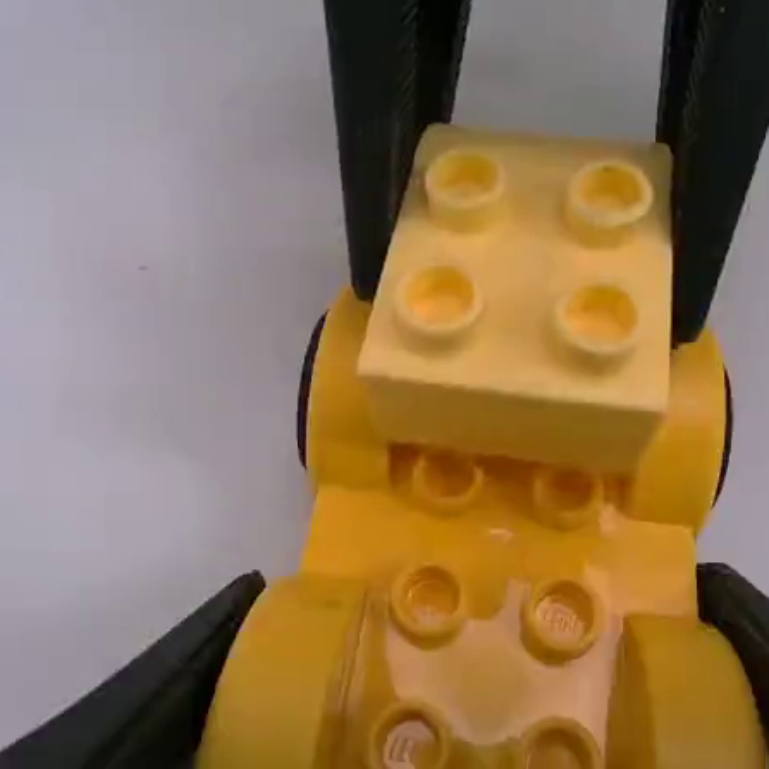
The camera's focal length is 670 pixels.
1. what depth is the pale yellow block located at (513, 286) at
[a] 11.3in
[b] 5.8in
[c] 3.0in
c
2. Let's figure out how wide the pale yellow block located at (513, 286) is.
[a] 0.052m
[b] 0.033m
b
